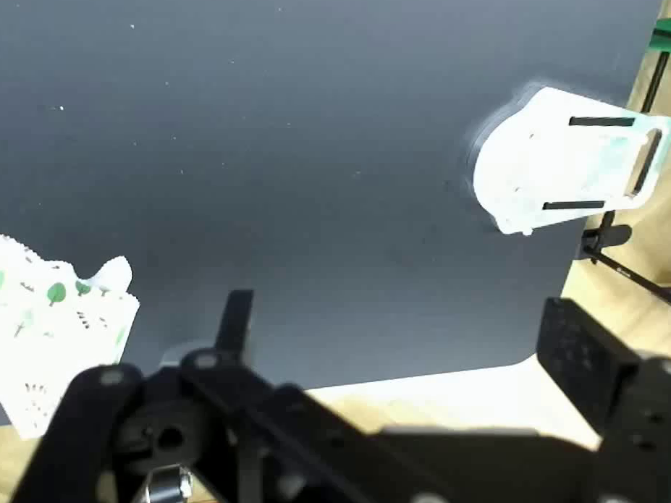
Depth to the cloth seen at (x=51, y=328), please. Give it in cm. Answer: About 33.1 centimeters from the camera.
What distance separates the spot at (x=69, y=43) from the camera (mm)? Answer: That's 485 millimeters.
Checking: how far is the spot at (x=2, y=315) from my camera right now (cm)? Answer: The camera is 32.4 centimeters from the spot at (x=2, y=315).
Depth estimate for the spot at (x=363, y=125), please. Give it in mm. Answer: About 616 millimeters from the camera.
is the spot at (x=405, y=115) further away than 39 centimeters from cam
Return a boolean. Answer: true
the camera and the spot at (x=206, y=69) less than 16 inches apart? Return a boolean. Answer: false
